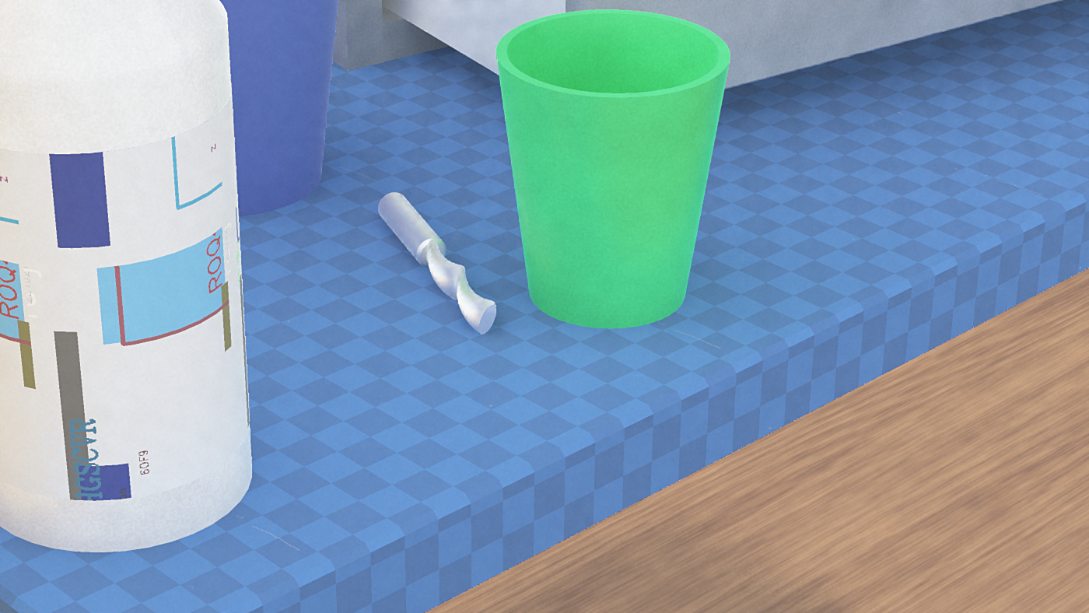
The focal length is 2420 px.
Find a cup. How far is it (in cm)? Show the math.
Position in the image: (610, 158)
Edges: (514, 181), (711, 154)
Apparent size = sqrt((711 - 514)^2 + (181 - 154)^2) = 199 px
Real size: about 5.6 cm
Distance from the camera = focal length * real size / apparent size = 2420 * 5.6 / 199 = 68.1 cm
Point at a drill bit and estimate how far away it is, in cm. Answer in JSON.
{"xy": [435, 260], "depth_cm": 71.8}
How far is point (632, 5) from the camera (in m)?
0.775
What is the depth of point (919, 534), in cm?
178.5
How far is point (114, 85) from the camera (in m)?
0.537
